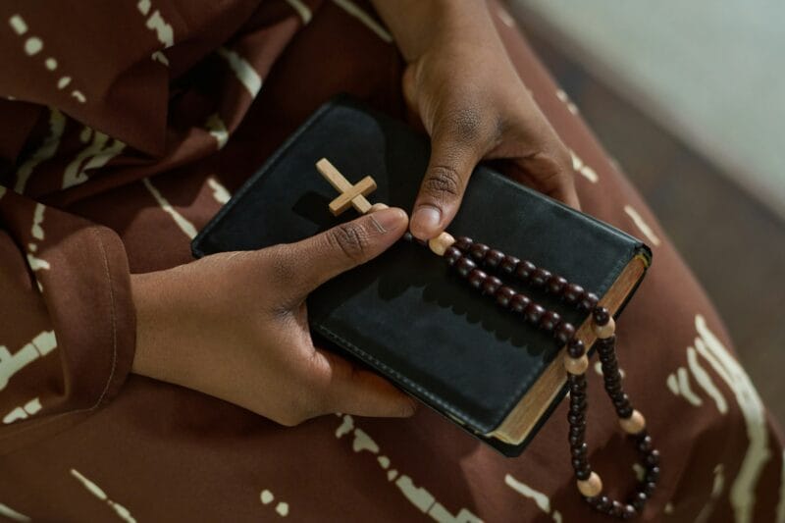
Estimate the real-world distance between the black leather book at pixel (420, 282) and the spot at pixel (181, 435).
A. 143mm
B. 203mm
=> A. 143mm
What depth would a depth sensor at the camera report for the black leather book?
A. 307mm
B. 555mm
=> B. 555mm
I want to know how far the rosary string at pixel (573, 358) is from the spot at pixel (230, 384).
A. 236mm
B. 168mm
=> B. 168mm
So how far away from us is the rosary string in this picture?
A. 320mm
B. 893mm
C. 1491mm
D. 534mm
=> D. 534mm
